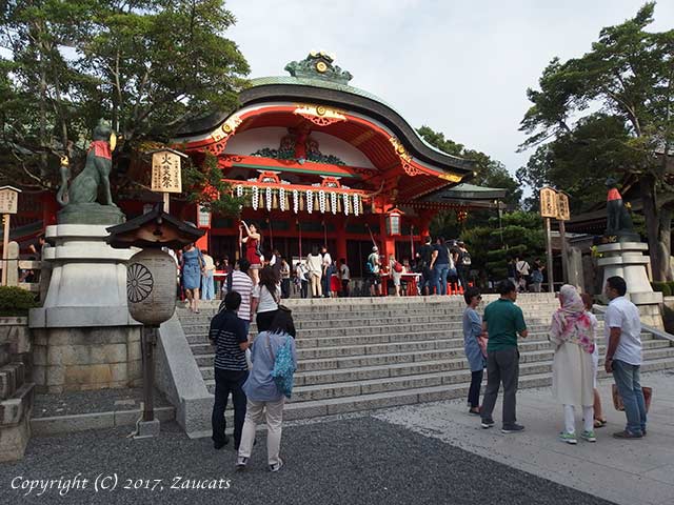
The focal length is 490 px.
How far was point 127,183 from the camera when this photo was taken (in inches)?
482

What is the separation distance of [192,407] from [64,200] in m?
5.22

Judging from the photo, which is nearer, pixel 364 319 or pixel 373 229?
pixel 364 319

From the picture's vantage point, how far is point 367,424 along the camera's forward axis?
5621 millimetres

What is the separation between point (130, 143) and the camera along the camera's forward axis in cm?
1116

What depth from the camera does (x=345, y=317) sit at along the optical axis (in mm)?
10102

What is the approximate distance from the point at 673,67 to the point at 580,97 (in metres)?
2.87

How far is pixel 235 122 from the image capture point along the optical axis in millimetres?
13602

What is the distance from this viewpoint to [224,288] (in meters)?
11.9

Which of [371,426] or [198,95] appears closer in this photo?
[371,426]

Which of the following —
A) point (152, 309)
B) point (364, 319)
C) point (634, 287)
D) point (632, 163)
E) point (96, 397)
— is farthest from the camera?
point (632, 163)

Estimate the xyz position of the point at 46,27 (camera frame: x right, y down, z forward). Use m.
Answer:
(-6.06, -4.70, 10.17)

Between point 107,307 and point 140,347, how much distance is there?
79 centimetres

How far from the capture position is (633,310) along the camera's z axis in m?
5.01

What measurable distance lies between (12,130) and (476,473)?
38.5 ft

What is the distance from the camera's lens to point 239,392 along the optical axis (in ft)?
15.6

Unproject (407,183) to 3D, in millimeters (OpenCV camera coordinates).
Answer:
(2550, -2512, 17734)

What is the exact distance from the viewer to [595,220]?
2483cm

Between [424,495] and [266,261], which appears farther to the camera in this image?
[266,261]

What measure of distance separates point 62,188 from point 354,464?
24.0 ft

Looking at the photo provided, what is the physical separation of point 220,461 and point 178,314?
5.14m

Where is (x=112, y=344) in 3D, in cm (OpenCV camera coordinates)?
(-338, 138, 731)

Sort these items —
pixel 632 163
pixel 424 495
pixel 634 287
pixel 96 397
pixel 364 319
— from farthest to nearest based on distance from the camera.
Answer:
pixel 632 163
pixel 634 287
pixel 364 319
pixel 96 397
pixel 424 495
